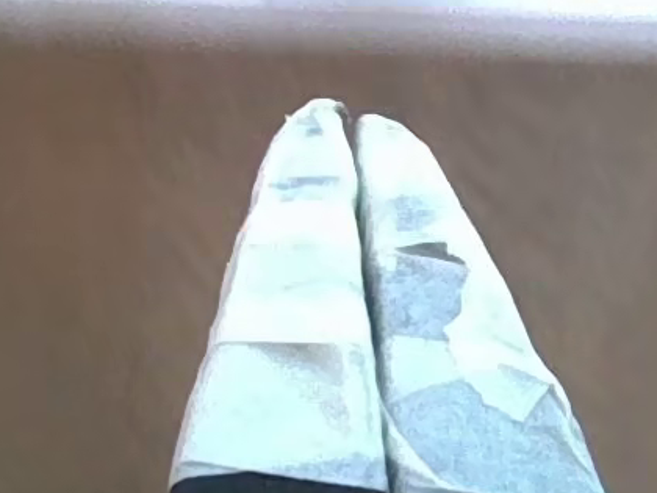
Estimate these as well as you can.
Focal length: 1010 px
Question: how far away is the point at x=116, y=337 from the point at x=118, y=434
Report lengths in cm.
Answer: Approximately 7.8 centimetres.

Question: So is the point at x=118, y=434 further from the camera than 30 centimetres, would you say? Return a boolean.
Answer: true

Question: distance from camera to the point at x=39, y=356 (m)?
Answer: It's roughly 0.809 metres from the lens.

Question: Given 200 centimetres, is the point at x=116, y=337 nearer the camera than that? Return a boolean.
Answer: true

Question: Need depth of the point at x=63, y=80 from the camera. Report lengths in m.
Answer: About 0.853 metres.

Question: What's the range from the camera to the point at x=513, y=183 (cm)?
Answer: Around 85.6 centimetres.

